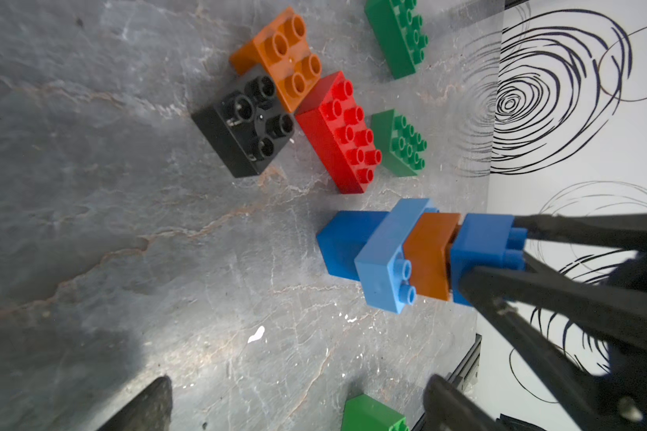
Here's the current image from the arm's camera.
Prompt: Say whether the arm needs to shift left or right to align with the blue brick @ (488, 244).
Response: right

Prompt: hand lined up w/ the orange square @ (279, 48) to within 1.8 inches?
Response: Nope.

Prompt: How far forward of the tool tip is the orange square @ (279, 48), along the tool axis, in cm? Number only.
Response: 7.7

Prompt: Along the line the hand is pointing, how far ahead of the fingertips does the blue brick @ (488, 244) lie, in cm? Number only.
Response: 3.9

